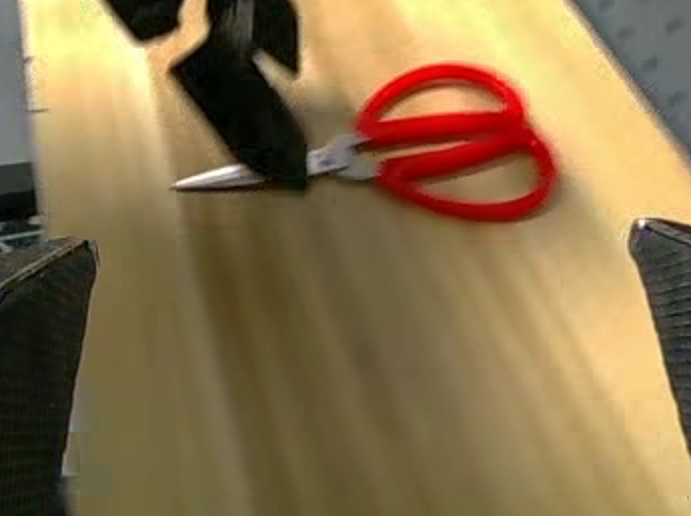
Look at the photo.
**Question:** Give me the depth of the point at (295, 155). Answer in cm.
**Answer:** 31.4

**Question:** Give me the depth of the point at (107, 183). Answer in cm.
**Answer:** 31.1

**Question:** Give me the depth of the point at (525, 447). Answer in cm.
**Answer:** 27.4

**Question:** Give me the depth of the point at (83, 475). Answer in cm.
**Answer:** 24.3

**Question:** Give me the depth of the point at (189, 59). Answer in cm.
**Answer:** 26.5

